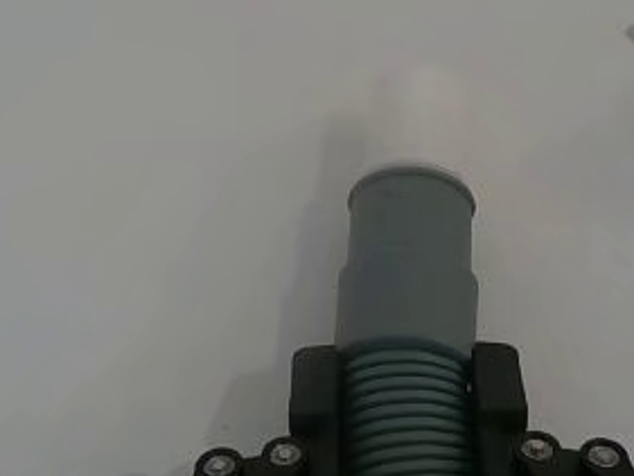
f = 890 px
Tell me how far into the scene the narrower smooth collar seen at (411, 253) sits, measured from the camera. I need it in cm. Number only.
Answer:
15.1
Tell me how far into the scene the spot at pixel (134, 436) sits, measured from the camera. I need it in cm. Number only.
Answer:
15.9
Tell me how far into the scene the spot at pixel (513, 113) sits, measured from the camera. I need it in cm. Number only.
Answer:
17.8
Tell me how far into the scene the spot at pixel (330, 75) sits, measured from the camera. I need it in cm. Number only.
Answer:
20.0
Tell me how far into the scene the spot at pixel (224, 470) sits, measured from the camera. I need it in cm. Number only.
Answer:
13.9
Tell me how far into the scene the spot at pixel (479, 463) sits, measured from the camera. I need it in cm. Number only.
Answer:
13.6
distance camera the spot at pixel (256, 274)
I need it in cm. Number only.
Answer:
17.7
